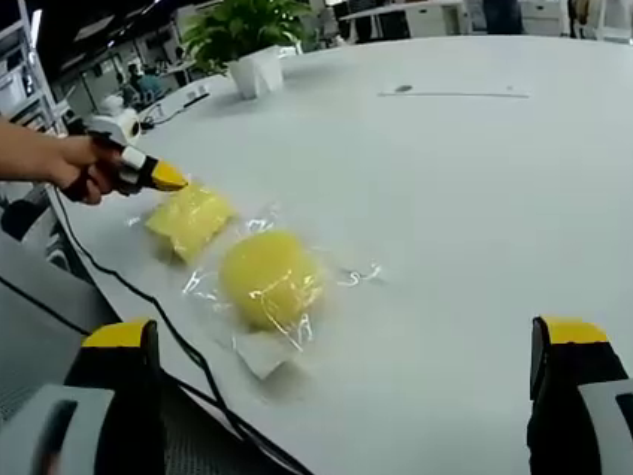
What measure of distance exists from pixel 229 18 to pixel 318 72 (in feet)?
1.05

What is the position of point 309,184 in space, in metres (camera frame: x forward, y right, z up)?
(0.390, -0.009, 0.066)

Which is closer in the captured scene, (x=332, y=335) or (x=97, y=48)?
(x=332, y=335)

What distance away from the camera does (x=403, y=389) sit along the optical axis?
0.590 feet

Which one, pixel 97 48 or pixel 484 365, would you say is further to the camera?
pixel 97 48

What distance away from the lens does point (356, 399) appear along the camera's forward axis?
185 mm

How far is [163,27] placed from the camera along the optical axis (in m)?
4.84

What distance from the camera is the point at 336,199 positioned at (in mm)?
348

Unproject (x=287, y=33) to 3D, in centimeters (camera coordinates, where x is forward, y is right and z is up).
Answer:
(70.5, -8.9, 53.3)

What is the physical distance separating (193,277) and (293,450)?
0.703 ft

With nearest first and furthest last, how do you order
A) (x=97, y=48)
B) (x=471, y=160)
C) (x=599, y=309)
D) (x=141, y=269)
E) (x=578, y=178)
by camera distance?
(x=599, y=309), (x=578, y=178), (x=471, y=160), (x=141, y=269), (x=97, y=48)

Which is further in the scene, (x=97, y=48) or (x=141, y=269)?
(x=97, y=48)

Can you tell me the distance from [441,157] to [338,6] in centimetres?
557.2

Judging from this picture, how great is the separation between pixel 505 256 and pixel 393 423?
15.5cm

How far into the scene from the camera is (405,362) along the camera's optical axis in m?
0.19

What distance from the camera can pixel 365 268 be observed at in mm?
266

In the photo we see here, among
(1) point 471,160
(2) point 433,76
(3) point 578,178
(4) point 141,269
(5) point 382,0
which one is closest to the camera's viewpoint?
(3) point 578,178

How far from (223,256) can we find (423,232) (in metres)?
0.21

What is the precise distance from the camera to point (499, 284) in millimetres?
207

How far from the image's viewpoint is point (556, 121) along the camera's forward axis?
322 mm

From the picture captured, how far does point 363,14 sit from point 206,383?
3712 millimetres

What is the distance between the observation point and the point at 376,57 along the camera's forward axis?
0.81 meters

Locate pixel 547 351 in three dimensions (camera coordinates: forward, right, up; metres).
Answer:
(0.072, 0.068, -0.039)
